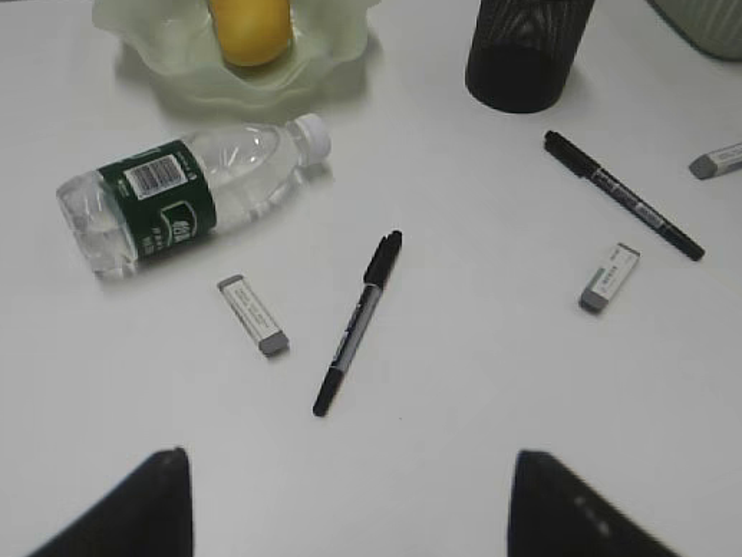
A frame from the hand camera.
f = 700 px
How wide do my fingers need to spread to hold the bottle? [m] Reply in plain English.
My estimate is 0.058 meters.
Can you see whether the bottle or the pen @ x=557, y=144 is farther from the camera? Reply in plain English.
It would be the pen.
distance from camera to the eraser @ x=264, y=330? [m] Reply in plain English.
Depth: 0.408 meters.
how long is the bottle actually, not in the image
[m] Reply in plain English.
Around 0.173 meters long.
